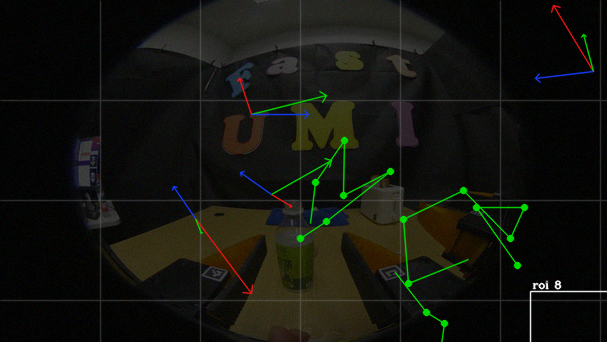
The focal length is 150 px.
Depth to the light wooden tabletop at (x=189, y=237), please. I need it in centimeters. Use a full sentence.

Seen from the camera, the light wooden tabletop at (x=189, y=237) lies at a depth of 33.4 cm.

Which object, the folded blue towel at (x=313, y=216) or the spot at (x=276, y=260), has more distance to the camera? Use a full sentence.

Comparing the spot at (x=276, y=260) and the folded blue towel at (x=313, y=216), the more distant object is the folded blue towel at (x=313, y=216).

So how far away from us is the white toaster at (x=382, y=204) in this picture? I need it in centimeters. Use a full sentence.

The white toaster at (x=382, y=204) sits 46.8 cm from the camera.

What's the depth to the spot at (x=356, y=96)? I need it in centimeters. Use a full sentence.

In this image, the depth of the spot at (x=356, y=96) is roughly 69.4 cm.

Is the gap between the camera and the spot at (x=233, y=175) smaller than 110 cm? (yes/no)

yes

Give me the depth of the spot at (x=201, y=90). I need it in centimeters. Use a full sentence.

The spot at (x=201, y=90) sits 73.8 cm from the camera.

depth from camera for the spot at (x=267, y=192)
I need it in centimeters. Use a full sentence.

Along the camera's viewing axis, the spot at (x=267, y=192) is 72.5 cm out.

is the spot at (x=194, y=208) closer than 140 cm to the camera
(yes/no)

yes

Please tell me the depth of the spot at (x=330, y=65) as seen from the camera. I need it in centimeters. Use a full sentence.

The spot at (x=330, y=65) is at a depth of 71.5 cm.

